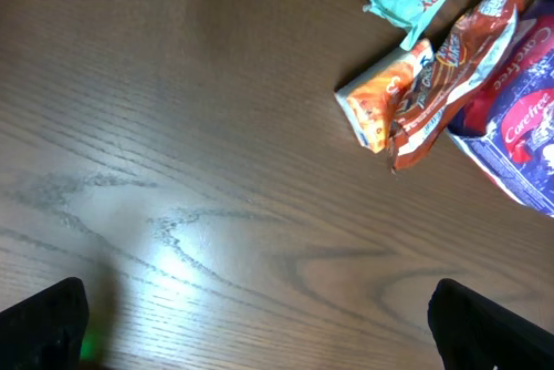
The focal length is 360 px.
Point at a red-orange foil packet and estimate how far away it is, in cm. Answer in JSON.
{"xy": [451, 76], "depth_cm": 24.7}
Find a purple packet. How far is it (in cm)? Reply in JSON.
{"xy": [528, 127], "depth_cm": 25.1}
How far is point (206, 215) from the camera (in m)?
0.296
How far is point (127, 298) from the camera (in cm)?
30.7
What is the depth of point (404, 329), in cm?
36.8
